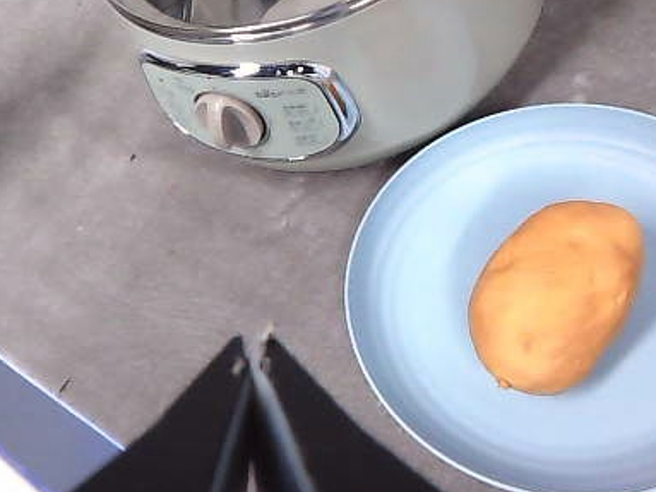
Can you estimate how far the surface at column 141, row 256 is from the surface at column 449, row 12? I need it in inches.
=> Roughly 9.3 in.
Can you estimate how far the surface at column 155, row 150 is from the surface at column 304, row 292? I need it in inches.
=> Roughly 6.1 in.
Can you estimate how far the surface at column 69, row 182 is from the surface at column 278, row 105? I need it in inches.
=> Roughly 8.3 in.
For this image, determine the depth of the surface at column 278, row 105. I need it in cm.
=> About 37.5 cm from the camera.
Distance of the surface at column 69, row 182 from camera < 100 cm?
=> yep
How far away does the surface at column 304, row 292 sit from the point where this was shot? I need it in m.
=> Around 0.436 m.
